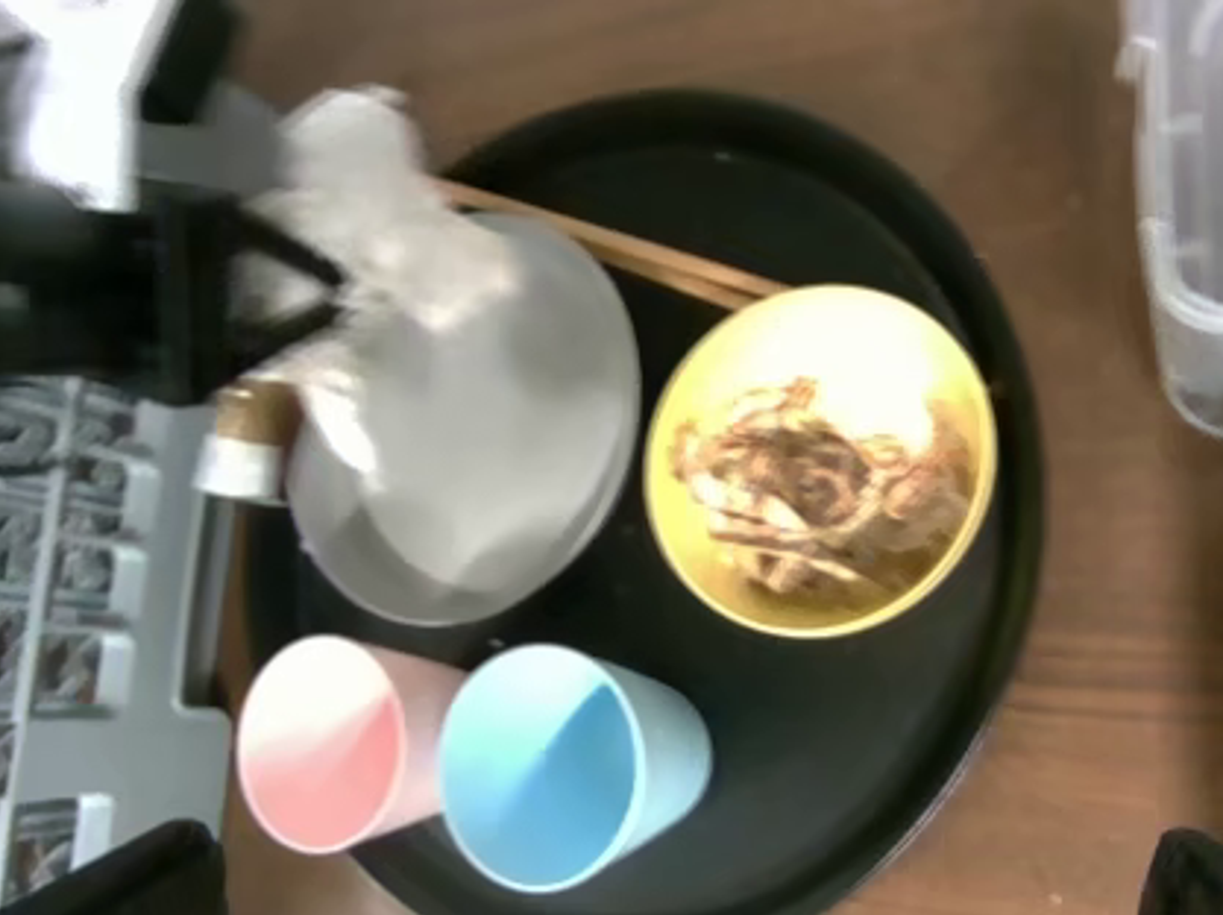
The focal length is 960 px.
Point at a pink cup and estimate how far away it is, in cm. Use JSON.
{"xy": [344, 705], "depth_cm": 37.1}
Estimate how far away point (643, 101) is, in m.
0.412
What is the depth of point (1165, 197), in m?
0.243
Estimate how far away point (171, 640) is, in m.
0.446
